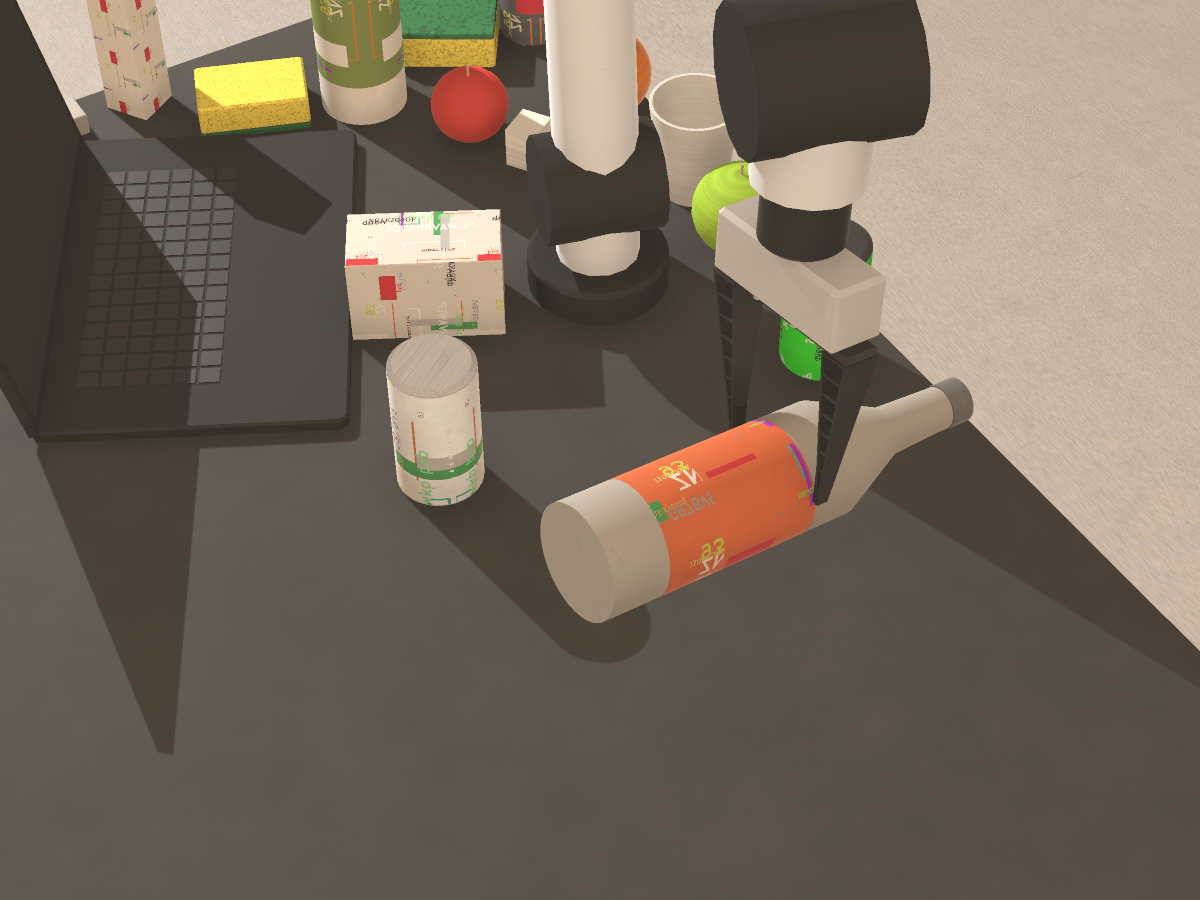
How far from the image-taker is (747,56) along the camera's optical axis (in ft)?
4.063

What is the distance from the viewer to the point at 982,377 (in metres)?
2.925

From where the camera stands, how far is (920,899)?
59.78 inches

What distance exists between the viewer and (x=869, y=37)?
124.0 centimetres

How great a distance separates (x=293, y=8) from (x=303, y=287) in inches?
65.39

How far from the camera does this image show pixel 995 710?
1.624m

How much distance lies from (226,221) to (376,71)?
0.640 feet

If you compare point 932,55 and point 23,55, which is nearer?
point 23,55

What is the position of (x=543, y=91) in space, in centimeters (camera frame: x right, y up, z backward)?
(-5.1, 32.1, -210.9)

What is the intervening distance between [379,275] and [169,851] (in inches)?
19.91

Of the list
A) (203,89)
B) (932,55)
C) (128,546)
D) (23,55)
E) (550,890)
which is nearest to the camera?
(550,890)

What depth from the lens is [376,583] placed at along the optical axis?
5.605 feet

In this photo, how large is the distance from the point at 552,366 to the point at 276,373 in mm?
217

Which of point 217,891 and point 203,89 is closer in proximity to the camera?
point 217,891

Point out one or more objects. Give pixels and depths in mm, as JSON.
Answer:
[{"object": "sponge", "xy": [252, 97], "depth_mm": 2051}, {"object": "can", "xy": [436, 419], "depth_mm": 1689}]

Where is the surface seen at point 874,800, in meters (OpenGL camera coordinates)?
(0.183, -0.234, -1.572)

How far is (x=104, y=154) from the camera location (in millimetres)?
2033

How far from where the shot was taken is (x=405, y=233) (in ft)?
6.087
